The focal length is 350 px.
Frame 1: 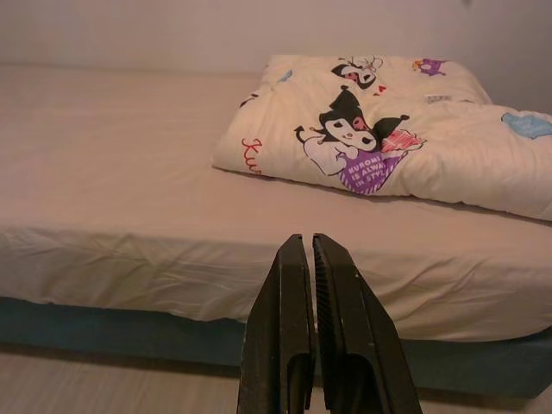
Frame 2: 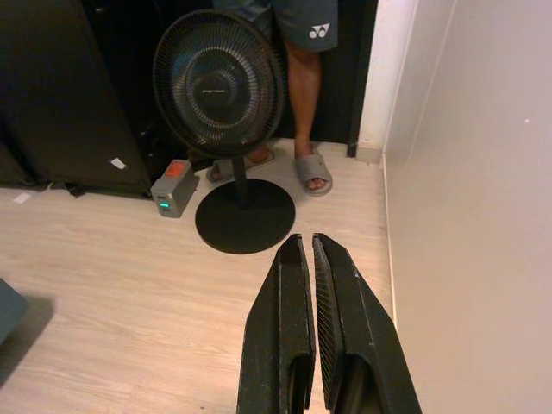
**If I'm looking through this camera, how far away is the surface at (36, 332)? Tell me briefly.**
About 91.6 centimeters.

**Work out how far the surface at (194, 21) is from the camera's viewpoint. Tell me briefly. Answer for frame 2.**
About 77.6 centimeters from the camera.

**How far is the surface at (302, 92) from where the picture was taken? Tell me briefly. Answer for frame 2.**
Depth: 114.9 centimeters.

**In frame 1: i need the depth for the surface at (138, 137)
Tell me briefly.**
Approximately 83.7 centimeters.

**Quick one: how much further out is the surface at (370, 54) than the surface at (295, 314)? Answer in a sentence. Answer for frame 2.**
The surface at (370, 54) is farther by 97.3 centimeters.

